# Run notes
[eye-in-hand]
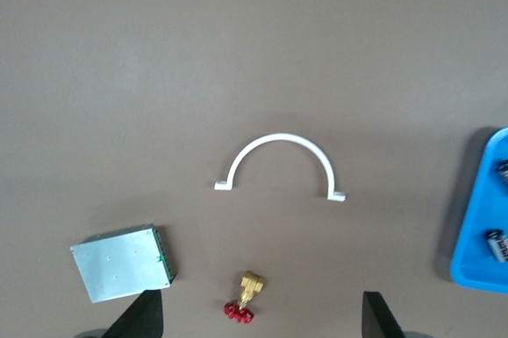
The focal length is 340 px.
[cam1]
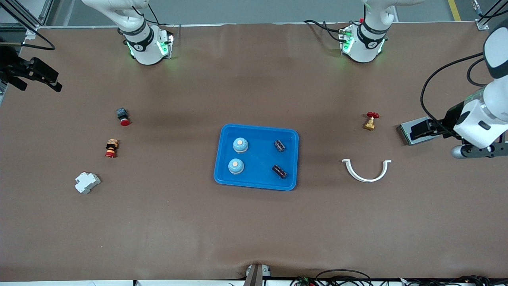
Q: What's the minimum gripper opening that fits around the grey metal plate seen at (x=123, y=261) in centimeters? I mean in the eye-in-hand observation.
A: about 13.7 centimeters
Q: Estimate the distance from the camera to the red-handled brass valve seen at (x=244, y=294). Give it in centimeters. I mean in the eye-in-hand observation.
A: about 54.9 centimeters
